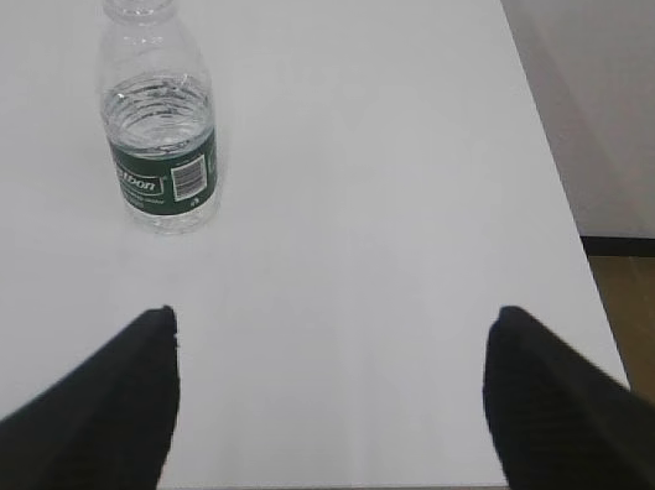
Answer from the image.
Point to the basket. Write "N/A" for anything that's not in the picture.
N/A
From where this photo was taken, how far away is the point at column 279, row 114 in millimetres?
458
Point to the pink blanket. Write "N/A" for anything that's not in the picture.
N/A
